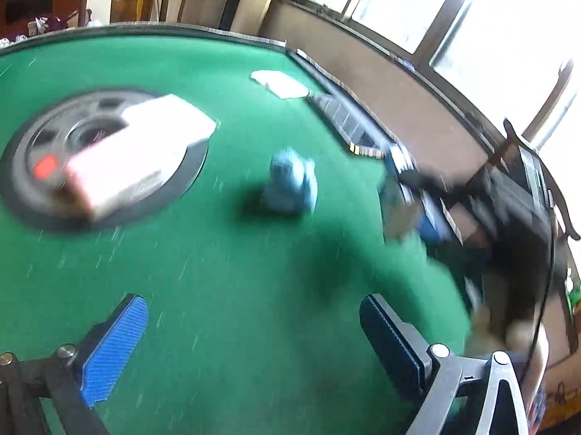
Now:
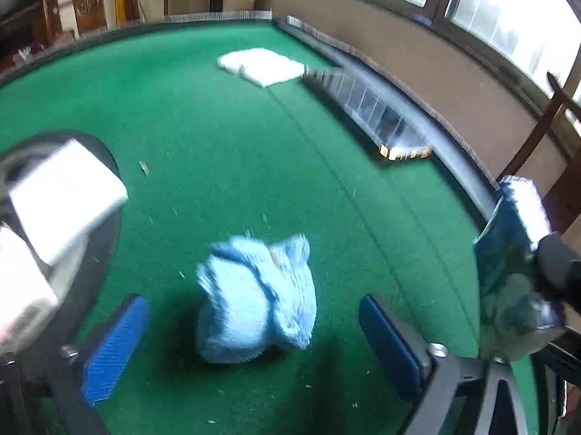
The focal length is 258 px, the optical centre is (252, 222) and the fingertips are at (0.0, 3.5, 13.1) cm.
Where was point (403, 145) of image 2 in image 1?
[365, 147]
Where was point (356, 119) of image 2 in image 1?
[338, 128]
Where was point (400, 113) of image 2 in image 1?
[366, 129]
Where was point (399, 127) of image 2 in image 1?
[364, 137]
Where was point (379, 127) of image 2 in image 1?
[353, 135]
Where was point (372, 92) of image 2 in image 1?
[351, 114]
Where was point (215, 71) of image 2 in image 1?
[247, 80]
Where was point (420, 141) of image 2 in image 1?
[376, 146]
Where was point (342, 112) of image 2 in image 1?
[329, 122]
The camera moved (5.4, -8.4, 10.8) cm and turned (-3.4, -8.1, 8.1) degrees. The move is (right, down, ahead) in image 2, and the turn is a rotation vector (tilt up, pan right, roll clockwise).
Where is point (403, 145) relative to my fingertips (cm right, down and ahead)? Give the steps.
Match in image 1: (365, 147)
Lens distortion: too large to triangulate
Depth ≈ 19.5 cm
Right of the camera ≈ 13.6 cm
Down from the camera ≈ -6.9 cm
From the fingertips = (right, down, depth) - fingertips = (13.6, -6.9, 19.5) - (0.0, 3.5, 13.1) = (13.6, -10.4, 6.4) cm
Between the fingers? no
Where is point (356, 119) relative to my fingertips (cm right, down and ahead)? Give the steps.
Match in image 1: (338, 128)
Lens distortion: too large to triangulate
Depth ≈ 20.6 cm
Right of the camera ≈ 9.4 cm
Down from the camera ≈ -9.4 cm
From the fingertips = (right, down, depth) - fingertips = (9.4, -9.4, 20.6) - (0.0, 3.5, 13.1) = (9.4, -12.9, 7.5) cm
Between the fingers? no
